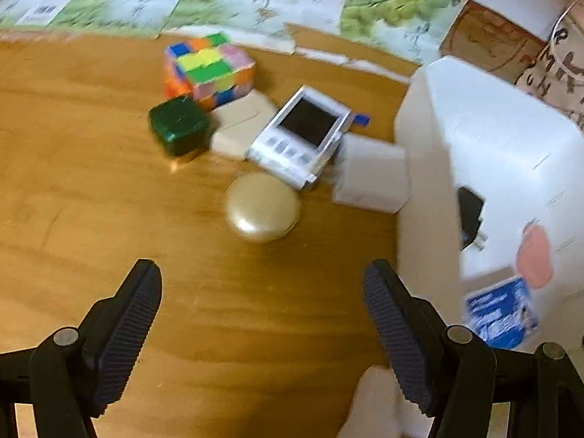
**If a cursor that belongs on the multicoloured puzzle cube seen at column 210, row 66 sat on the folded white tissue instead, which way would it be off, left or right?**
Right.

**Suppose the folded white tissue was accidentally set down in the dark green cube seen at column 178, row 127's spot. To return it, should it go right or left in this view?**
Right.

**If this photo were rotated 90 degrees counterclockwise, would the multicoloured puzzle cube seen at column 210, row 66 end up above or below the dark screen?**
Below.

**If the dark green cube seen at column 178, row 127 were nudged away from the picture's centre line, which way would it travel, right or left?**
Left.

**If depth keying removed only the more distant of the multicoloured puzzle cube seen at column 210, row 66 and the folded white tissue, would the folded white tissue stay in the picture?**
Yes.

